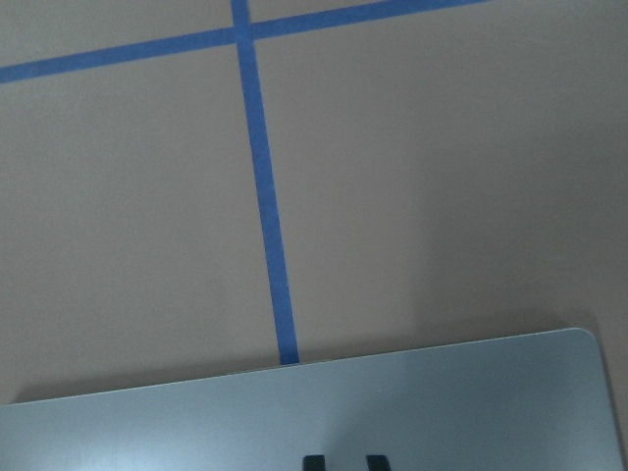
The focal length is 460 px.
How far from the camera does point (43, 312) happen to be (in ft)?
0.799

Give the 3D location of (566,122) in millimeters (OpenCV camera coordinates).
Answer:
(131, -60, 236)

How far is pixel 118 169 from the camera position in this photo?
24.8cm

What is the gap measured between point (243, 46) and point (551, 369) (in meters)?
0.229

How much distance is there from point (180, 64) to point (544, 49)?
196 mm

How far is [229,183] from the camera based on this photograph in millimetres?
244

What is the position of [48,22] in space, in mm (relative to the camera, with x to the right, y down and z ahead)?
(-152, -123, 259)

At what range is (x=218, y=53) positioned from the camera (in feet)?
0.823

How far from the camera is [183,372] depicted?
0.775 feet

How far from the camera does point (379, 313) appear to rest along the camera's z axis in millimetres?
233

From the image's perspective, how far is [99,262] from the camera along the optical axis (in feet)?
0.802

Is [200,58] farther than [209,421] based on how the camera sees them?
Yes

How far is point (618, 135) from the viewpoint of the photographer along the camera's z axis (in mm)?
234

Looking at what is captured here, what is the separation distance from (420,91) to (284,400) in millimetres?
174

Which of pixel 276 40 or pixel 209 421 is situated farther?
pixel 276 40

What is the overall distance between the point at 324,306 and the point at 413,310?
46 mm

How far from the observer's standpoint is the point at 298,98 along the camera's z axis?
0.806ft

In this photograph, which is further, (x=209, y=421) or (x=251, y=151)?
(x=251, y=151)

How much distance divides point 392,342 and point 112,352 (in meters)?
0.147

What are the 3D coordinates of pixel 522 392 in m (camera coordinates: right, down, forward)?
(0.099, 0.074, 0.217)

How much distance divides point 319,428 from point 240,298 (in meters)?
0.075
